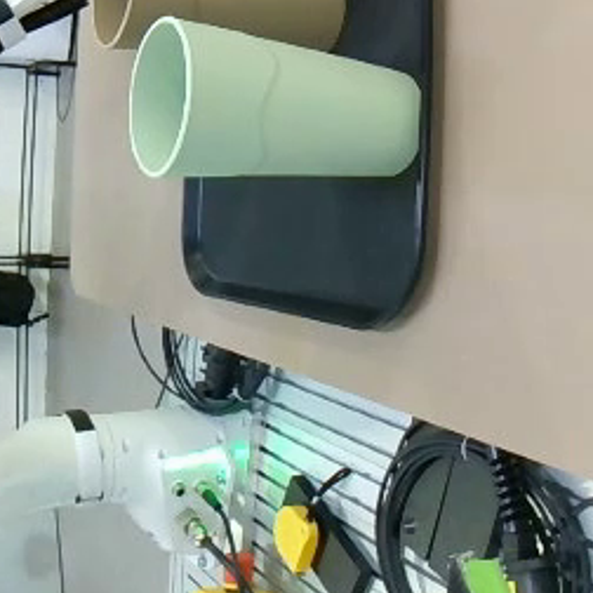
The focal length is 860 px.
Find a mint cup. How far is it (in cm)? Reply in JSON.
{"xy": [227, 104], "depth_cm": 41.9}
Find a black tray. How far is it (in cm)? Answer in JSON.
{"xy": [325, 248], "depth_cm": 58.9}
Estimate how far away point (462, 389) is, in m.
0.466
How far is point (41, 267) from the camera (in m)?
4.280
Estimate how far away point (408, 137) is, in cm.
48.2
